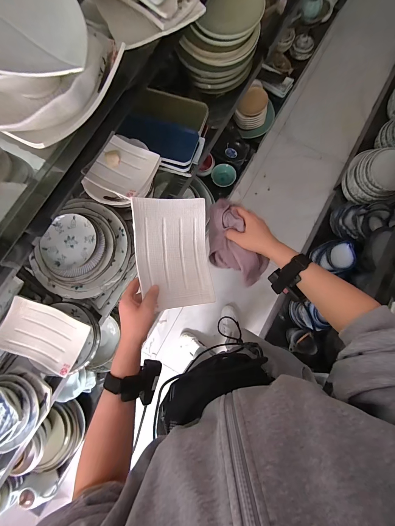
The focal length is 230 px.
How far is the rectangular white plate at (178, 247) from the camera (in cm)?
45.7
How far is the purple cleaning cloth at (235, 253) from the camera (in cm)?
48.8
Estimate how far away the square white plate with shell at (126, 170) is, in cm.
60.4
